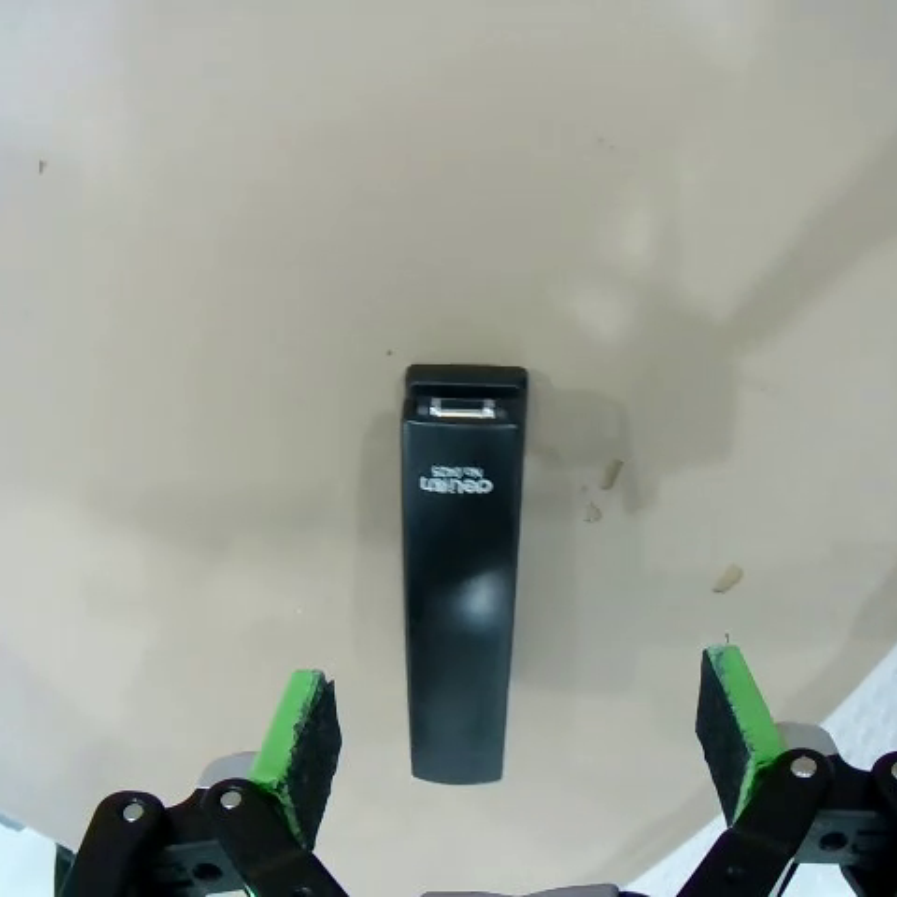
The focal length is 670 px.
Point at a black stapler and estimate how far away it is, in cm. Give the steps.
Pixel: (466, 580)
Opposite edges: (404, 572), (516, 577)
Size in the image = √((516 − 404)² + (577 − 572)²) = 112 px
Real size ≈ 2.8 cm
Distance from the camera = focal length × real size ÷ size in the image = 670 × 2.8 ÷ 112 = 16.7 cm
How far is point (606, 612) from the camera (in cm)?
22.4
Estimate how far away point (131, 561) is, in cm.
22.2
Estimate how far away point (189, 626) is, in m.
0.24
